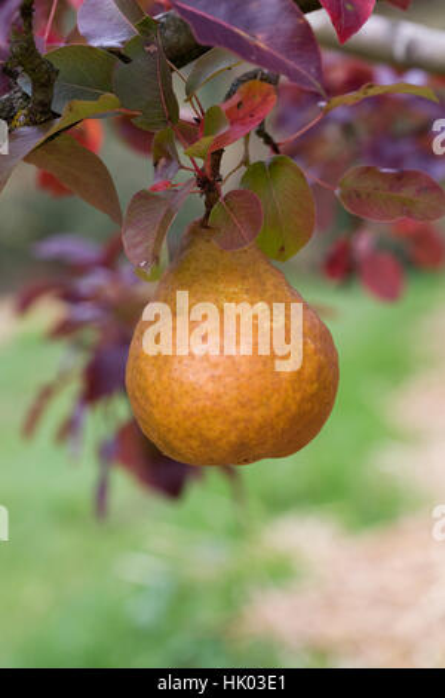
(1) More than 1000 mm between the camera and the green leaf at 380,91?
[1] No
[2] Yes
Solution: 1
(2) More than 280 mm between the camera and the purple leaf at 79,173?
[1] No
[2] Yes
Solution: 2
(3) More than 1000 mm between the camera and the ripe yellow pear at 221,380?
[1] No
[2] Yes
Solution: 1
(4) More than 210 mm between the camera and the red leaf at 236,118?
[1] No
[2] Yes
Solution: 2
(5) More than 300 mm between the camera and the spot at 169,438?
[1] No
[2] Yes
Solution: 2
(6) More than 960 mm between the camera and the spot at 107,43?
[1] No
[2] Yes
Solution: 1
